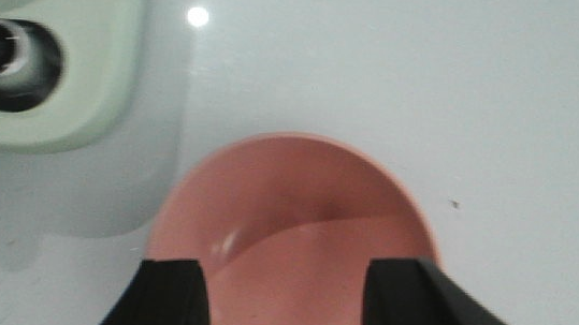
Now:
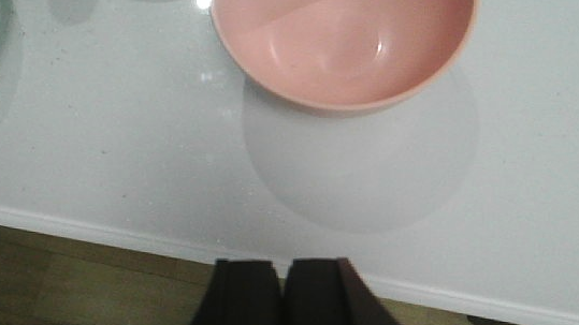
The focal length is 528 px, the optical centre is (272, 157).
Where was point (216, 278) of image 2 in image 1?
on the gripper
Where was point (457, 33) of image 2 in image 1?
hidden
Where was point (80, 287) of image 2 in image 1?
out of view
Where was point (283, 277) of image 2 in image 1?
out of view
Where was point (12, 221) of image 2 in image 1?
out of view
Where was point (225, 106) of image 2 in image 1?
out of view
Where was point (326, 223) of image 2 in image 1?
out of view
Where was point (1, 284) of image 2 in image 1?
out of view
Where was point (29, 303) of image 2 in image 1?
out of view
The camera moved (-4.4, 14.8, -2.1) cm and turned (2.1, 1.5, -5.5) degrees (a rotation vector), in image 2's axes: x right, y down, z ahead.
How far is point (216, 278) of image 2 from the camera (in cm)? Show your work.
In image 1: it moves with the camera, so can't triangulate
Depth by eye ≈ 10.1 cm
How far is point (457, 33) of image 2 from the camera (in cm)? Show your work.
In image 1: hidden, so can't triangulate
Depth by eye ≈ 26.9 cm
